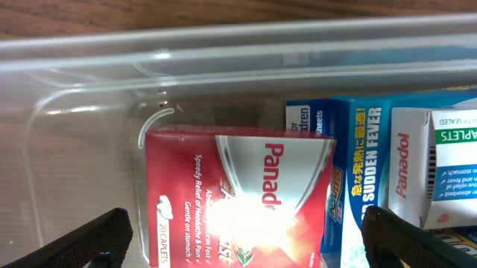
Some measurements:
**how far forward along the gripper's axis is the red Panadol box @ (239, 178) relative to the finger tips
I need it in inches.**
~0.8 inches

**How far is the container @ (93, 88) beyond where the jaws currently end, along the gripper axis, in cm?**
~6.7 centimetres

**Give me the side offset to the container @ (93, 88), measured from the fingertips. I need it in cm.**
left: 8.5 centimetres

